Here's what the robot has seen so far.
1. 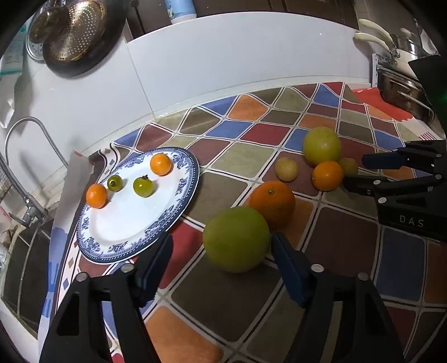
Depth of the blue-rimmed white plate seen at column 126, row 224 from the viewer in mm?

roughly 192 mm

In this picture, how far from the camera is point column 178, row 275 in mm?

roughly 135 mm

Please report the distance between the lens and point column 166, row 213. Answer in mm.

roughly 179 mm

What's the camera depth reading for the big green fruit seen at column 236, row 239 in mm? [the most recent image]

roughly 103 mm

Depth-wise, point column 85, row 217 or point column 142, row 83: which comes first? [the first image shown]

point column 85, row 217

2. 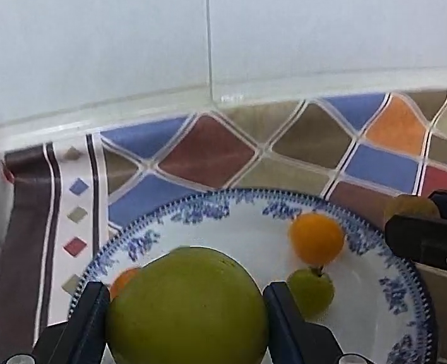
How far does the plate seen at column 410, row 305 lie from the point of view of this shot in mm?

roughly 212 mm

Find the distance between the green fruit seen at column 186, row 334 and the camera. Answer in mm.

roughly 92 mm

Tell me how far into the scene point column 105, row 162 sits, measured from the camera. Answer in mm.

roughly 333 mm

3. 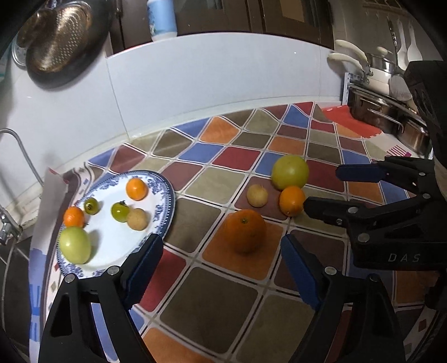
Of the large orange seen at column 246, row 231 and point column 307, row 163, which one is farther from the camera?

point column 307, row 163

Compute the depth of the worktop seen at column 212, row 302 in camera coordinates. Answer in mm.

roughly 128 mm

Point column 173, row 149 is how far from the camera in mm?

roughly 350 mm

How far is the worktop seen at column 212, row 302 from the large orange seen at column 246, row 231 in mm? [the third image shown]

roughly 72 mm

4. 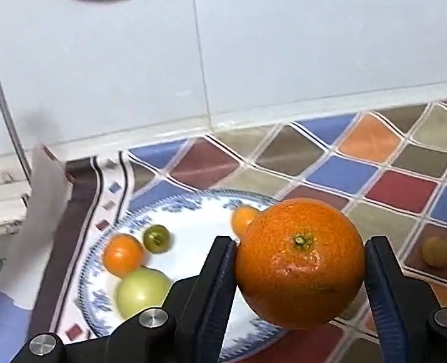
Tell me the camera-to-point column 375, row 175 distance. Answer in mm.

roughly 427 mm

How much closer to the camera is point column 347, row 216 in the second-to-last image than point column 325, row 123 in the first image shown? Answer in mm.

172 mm

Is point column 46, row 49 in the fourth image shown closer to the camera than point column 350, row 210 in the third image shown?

no

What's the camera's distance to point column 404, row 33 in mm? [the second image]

roughly 395 mm

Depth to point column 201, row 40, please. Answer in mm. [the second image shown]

roughly 334 mm

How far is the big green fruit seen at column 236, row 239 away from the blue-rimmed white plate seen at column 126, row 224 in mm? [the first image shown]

roughly 158 mm

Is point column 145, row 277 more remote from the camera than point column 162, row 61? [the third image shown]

no

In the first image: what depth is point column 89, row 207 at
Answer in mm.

roughly 229 mm

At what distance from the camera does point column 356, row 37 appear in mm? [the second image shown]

roughly 379 mm

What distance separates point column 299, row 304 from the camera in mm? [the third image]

roughly 114 mm

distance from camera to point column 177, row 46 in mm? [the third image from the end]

roughly 329 mm

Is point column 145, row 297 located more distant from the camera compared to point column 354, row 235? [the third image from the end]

no

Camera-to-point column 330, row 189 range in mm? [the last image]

roughly 417 mm

